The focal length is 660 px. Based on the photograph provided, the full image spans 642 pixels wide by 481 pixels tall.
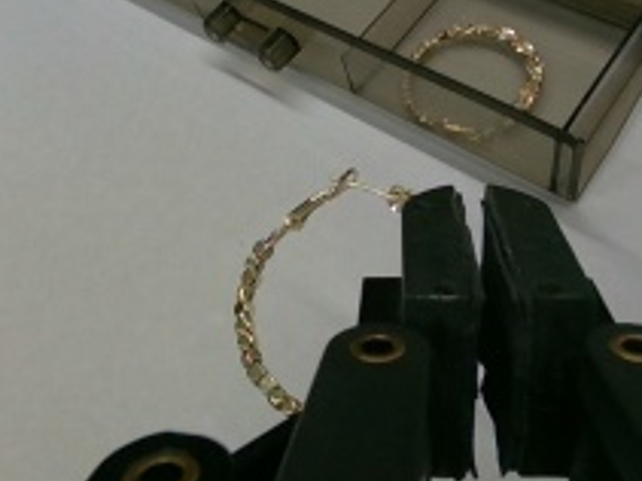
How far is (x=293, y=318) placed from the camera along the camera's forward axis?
0.596ft

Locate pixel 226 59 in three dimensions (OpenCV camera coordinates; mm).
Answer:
(-32, -64, 234)

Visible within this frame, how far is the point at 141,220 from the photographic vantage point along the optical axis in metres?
0.21

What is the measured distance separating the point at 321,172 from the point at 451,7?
0.254 feet

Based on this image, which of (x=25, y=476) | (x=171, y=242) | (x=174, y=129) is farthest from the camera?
(x=174, y=129)

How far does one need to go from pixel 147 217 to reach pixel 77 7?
0.11 m

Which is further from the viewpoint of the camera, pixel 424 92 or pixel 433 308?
pixel 424 92

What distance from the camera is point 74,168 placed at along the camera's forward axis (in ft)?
0.74

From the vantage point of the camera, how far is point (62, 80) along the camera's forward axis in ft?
0.81

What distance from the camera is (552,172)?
6.69 inches

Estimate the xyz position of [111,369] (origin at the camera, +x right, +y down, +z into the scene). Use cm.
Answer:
(-5.5, 3.4, 18.7)

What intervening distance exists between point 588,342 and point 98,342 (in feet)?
0.50

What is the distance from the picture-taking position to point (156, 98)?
232mm

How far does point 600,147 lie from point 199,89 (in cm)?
13.4

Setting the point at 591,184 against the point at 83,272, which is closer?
the point at 591,184

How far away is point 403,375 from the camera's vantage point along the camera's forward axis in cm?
6.6

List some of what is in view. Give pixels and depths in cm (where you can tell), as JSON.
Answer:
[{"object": "gold hoop earring", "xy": [278, 290]}, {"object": "small knob", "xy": [241, 28], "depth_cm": 21.6}]

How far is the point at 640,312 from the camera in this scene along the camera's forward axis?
159 millimetres
